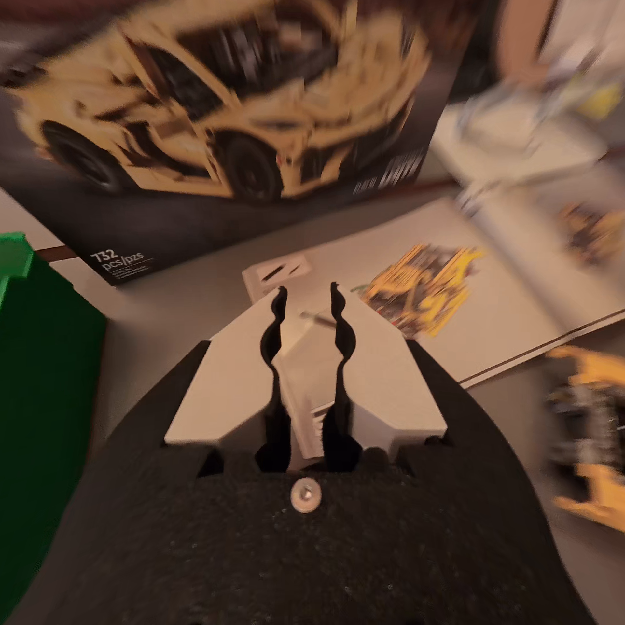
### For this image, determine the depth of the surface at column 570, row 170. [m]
0.378 m

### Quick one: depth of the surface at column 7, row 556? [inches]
5.4 in

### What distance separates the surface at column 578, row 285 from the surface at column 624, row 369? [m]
0.083 m

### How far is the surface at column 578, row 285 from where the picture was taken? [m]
0.248 m

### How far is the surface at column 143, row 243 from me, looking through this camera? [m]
0.246 m

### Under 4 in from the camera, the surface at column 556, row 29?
Nope

